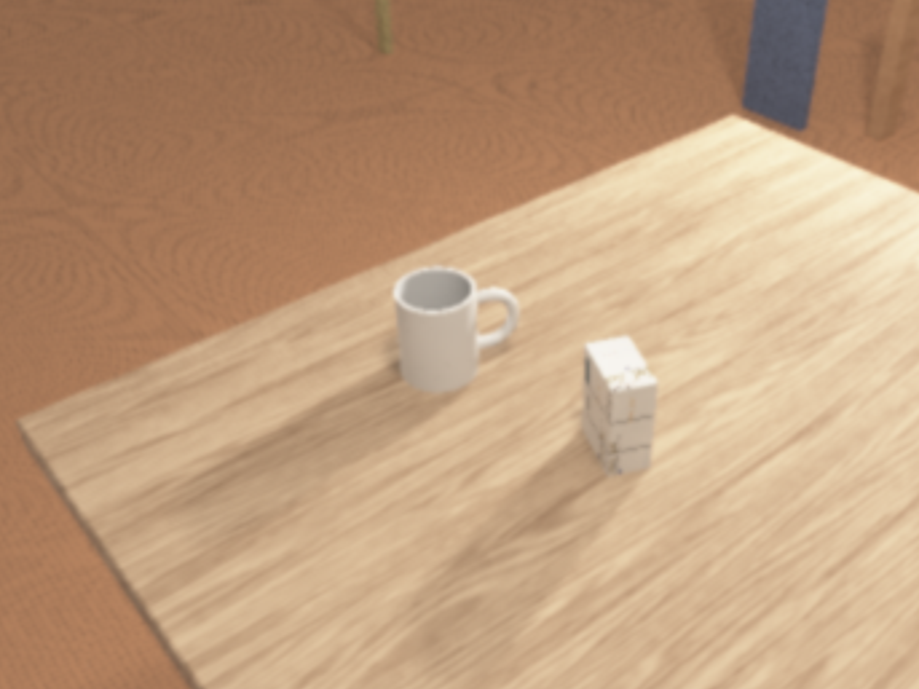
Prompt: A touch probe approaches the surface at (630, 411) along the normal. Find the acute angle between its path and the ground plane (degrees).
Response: Around 0°.

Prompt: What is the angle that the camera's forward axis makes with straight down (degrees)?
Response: Around 53°.

